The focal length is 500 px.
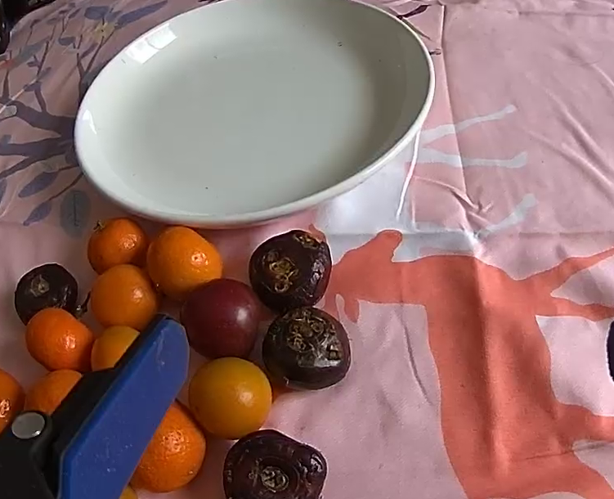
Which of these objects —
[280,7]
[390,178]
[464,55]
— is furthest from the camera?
[280,7]

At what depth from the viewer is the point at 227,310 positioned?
22.4 cm

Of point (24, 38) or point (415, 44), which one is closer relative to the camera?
point (415, 44)

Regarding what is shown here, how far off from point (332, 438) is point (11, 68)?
506mm

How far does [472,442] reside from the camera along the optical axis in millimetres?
200

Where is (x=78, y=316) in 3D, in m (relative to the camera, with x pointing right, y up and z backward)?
(-0.132, -0.041, -0.266)

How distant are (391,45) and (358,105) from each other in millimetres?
60

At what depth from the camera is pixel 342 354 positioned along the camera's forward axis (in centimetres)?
22.1

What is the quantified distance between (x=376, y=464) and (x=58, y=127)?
1.149 feet

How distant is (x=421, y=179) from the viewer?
0.963ft

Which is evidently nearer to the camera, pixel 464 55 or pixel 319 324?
pixel 319 324

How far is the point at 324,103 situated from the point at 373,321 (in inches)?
6.64

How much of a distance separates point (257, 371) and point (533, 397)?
0.12 m

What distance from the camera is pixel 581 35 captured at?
359 mm

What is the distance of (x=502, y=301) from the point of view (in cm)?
23.6

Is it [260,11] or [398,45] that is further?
[260,11]

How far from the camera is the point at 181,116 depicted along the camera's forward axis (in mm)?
351

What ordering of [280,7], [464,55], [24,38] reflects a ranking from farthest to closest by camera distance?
[24,38]
[280,7]
[464,55]

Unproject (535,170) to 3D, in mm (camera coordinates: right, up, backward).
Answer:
(139, 46, -283)

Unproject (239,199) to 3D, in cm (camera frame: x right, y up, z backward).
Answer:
(-4.0, 2.9, -29.5)

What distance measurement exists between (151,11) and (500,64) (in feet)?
1.18

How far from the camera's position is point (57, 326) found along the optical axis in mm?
226

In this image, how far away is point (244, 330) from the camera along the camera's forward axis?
0.22 meters
